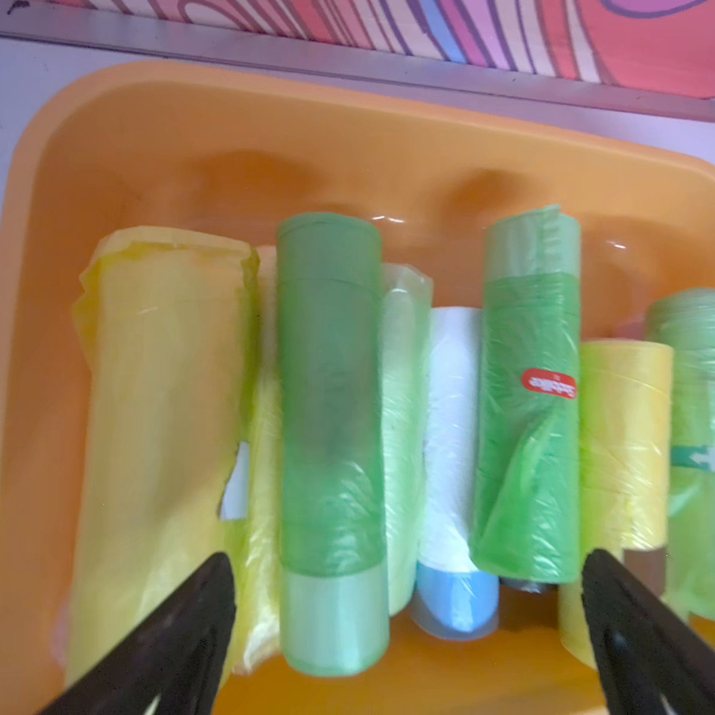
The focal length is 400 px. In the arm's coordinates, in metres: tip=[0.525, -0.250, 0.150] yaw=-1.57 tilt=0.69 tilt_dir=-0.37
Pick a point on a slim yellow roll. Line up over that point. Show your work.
Slim yellow roll: pixel (626, 434)
Spot straight below the gripper: (365, 530)
Gap right in the image ≈ 0.113 m
Gap up in the image ≈ 0.030 m
Image right, in the arm's axes = (cos(yaw), sin(yaw)) = (cos(-1.57), sin(-1.57)) = (0.001, -1.000)
Image up, in the arm's axes = (-sin(yaw), cos(yaw)) = (1.000, 0.001)
Move = gap right * image right + gap up * image up = 0.113 * (0.001, -1.000) + 0.030 * (1.000, 0.001) = (0.030, -0.113) m
New position = tip + move = (0.525, -0.250) + (0.030, -0.113) = (0.555, -0.363) m
Length of the move = sqrt(0.030^2 + (-0.113)^2) = 0.117 m
Lined up before moving (within 0.02 m)? 0.117 >= 0.02, so no
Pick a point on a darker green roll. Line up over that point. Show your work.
Darker green roll: pixel (330, 401)
Spot straight below the gripper: (365, 530)
Gap right in the image ≈ -0.013 m
Gap up in the image ≈ 0.041 m
Image right, in the arm's axes = (cos(yaw), sin(yaw)) = (cos(-1.57), sin(-1.57)) = (0.001, -1.000)
Image up, in the arm's axes = (-sin(yaw), cos(yaw)) = (1.000, 0.001)
Move = gap right * image right + gap up * image up = -0.013 * (0.001, -1.000) + 0.041 * (1.000, 0.001) = (0.041, 0.013) m
New position = tip + move = (0.525, -0.250) + (0.041, 0.013) = (0.566, -0.237) m
Length of the move = sqrt(0.041^2 + 0.013^2) = 0.043 m
Lined up before moving (within 0.02 m)? 0.043 >= 0.02, so no
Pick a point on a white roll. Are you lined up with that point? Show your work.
White roll: pixel (451, 434)
Spot straight below the gripper: (365, 530)
Gap right in the image ≈ 0.049 m
Gap up in the image ≈ 0.030 m
Image right, in the arm's axes = (cos(yaw), sin(yaw)) = (cos(-1.57), sin(-1.57)) = (0.001, -1.000)
Image up, in the arm's axes = (-sin(yaw), cos(yaw)) = (1.000, 0.001)
Move = gap right * image right + gap up * image up = 0.049 * (0.001, -1.000) + 0.030 * (1.000, 0.001) = (0.030, -0.049) m
New position = tip + move = (0.525, -0.250) + (0.030, -0.049) = (0.555, -0.299) m
Length of the move = sqrt(0.030^2 + (-0.049)^2) = 0.057 m
Lined up (within 0.02 m)? 0.057 >= 0.02, so no
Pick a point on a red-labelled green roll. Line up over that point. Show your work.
Red-labelled green roll: pixel (528, 464)
Spot straight below the gripper: (365, 530)
Gap right in the image ≈ 0.066 m
Gap up in the image ≈ 0.019 m
Image right, in the arm's axes = (cos(yaw), sin(yaw)) = (cos(-1.57), sin(-1.57)) = (0.001, -1.000)
Image up, in the arm's axes = (-sin(yaw), cos(yaw)) = (1.000, 0.001)
Move = gap right * image right + gap up * image up = 0.066 * (0.001, -1.000) + 0.019 * (1.000, 0.001) = (0.019, -0.066) m
New position = tip + move = (0.525, -0.250) + (0.019, -0.066) = (0.544, -0.316) m
Length of the move = sqrt(0.019^2 + (-0.066)^2) = 0.069 m
Lined up before moving (within 0.02 m)? 0.069 >= 0.02, so no
